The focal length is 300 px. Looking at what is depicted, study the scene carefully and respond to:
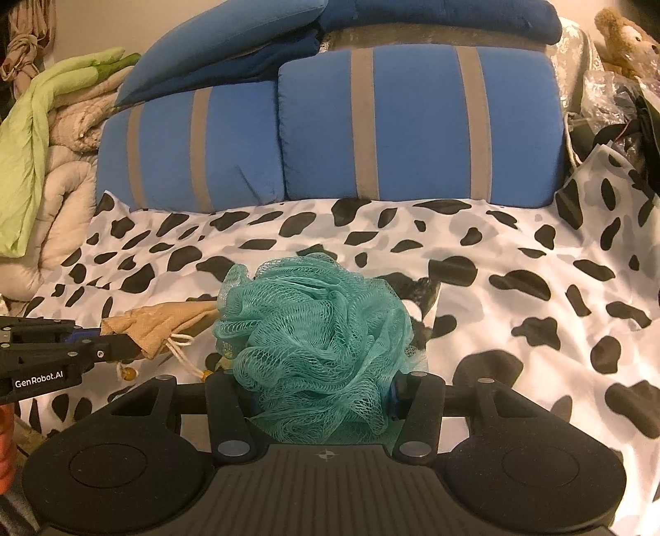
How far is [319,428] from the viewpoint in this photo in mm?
97

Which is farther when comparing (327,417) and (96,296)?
(96,296)

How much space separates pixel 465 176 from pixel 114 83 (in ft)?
3.644

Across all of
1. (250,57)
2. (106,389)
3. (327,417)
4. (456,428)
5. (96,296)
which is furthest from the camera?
(250,57)

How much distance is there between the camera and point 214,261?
0.496 meters

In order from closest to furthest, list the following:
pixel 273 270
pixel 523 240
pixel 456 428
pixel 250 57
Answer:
pixel 273 270, pixel 456 428, pixel 523 240, pixel 250 57

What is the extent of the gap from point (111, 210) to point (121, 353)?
0.725 metres

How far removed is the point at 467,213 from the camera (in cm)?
47.7

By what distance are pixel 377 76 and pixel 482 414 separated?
59.7 cm

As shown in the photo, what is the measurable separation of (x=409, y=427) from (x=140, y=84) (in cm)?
95.8

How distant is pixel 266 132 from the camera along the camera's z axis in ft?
1.990

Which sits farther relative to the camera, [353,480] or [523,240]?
[523,240]

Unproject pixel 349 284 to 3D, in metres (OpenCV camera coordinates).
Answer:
(0.010, -0.001, 0.123)

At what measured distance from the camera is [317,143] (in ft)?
1.868

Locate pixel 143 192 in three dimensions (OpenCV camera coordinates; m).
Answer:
(-0.479, -0.247, 0.688)

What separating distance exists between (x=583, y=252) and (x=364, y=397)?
495 mm

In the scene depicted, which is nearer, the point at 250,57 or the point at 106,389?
the point at 106,389

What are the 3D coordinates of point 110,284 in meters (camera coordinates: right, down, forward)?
(-0.431, -0.004, 0.513)

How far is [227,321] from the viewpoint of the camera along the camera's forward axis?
0.120 meters

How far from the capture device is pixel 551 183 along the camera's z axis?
451 mm

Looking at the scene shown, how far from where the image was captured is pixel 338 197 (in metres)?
0.613

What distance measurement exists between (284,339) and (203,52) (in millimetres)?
762

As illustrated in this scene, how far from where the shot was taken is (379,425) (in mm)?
99
